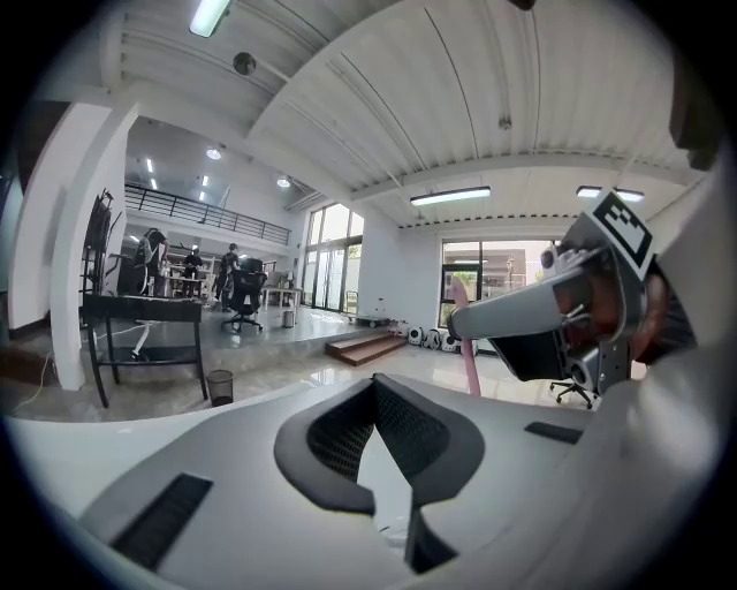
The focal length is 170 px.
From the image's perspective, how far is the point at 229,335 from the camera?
1878 millimetres

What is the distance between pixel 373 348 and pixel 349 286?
255.2 centimetres

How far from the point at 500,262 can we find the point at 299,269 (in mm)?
5879

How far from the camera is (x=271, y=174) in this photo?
4752mm

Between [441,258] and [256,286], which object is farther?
[441,258]

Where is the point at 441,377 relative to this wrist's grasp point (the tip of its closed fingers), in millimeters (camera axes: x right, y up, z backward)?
(923, -1040, -1935)

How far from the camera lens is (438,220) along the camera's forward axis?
3.447 metres

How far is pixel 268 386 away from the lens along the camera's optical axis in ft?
4.818

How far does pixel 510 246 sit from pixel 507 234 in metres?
0.255

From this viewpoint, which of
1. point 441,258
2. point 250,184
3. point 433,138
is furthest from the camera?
point 250,184

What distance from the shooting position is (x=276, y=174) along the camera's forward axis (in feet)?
15.591

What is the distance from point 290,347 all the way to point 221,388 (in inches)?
43.77

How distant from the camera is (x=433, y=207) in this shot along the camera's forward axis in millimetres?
2921

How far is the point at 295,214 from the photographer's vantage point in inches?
238.13

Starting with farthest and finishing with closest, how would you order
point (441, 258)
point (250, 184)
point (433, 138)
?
point (250, 184)
point (441, 258)
point (433, 138)

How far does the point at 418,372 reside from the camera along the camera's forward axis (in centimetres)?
217.0

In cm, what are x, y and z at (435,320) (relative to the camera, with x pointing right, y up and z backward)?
(140.1, -58.5, -354.8)

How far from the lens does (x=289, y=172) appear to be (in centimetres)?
178.0

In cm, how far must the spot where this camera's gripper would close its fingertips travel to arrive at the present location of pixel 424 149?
229.3

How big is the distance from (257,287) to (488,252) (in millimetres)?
4336

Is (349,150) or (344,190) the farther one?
(344,190)

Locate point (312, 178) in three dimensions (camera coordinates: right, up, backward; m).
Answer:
(-0.755, 1.524, -1.989)

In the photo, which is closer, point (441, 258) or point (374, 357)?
point (374, 357)

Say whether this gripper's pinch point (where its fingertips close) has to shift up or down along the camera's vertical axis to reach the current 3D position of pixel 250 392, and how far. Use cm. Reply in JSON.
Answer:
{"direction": "down", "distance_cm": 87.0}

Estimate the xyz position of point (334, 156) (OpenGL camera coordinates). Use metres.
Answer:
(-0.435, 1.687, -1.790)

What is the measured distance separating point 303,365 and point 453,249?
3699 millimetres

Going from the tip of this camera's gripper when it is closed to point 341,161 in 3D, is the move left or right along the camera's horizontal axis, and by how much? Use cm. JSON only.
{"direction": "left", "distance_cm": 37.1}
